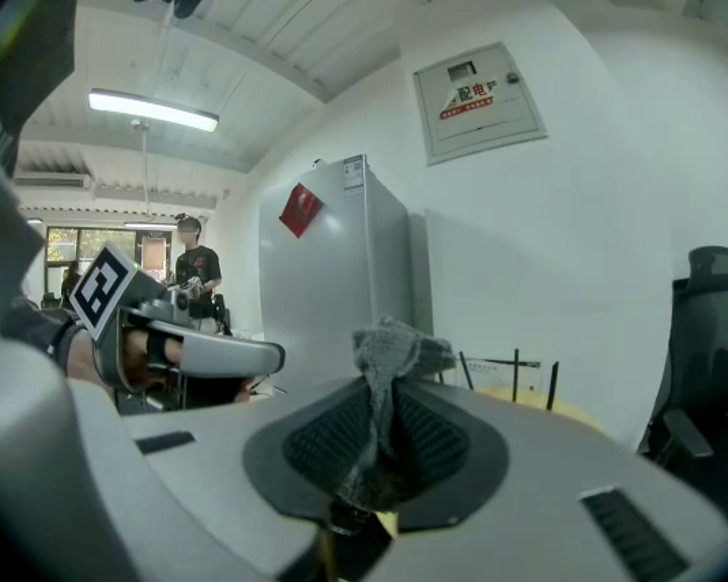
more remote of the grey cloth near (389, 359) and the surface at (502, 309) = the surface at (502, 309)
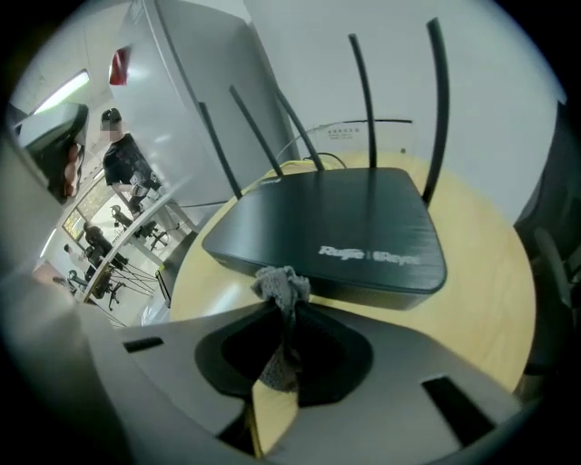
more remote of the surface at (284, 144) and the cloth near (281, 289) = the surface at (284, 144)
